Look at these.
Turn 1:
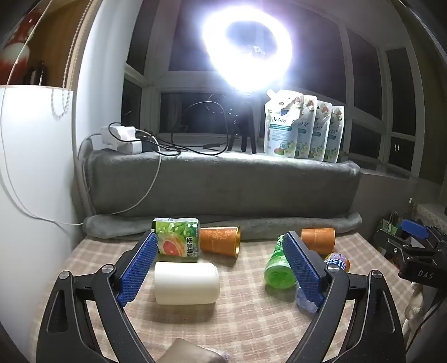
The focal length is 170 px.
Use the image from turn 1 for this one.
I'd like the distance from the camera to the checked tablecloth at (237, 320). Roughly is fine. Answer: 210 mm
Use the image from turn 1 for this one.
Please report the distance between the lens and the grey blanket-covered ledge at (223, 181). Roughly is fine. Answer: 413 mm
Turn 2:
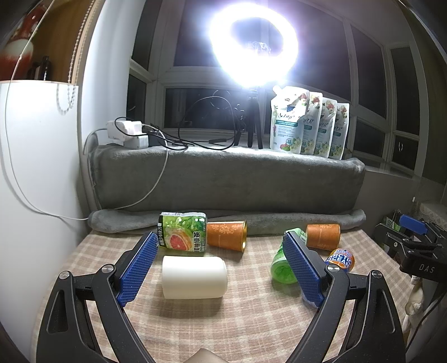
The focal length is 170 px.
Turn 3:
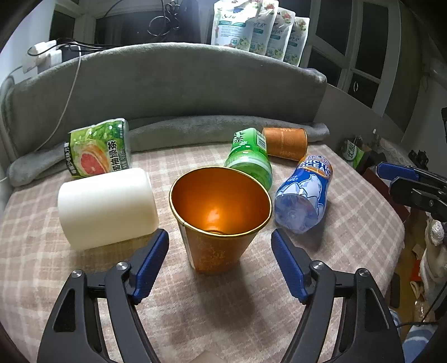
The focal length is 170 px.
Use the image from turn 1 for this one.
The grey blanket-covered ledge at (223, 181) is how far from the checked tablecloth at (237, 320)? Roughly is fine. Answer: 304 mm
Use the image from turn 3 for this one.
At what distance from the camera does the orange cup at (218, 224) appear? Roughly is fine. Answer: 163 mm
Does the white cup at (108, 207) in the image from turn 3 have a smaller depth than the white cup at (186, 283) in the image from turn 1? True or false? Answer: true
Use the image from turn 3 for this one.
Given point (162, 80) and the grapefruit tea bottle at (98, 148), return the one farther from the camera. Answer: point (162, 80)
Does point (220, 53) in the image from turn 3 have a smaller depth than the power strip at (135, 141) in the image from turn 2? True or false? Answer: true
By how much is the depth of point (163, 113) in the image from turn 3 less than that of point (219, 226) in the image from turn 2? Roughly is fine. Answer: 54 mm
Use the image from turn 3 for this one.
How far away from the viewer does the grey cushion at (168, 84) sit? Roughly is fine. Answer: 269 mm
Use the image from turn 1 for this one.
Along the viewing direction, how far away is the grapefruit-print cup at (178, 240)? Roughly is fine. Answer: 313 mm
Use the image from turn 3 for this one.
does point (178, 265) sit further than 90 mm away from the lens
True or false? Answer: true
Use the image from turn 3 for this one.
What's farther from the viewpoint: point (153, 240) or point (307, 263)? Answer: point (153, 240)
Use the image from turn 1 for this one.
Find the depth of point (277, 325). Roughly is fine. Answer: 197 mm
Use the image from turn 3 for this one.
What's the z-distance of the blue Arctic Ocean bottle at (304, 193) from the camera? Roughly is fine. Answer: 170 mm
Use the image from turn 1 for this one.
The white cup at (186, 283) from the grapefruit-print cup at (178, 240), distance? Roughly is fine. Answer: 108 mm
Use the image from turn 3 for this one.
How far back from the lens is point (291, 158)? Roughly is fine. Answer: 323 mm
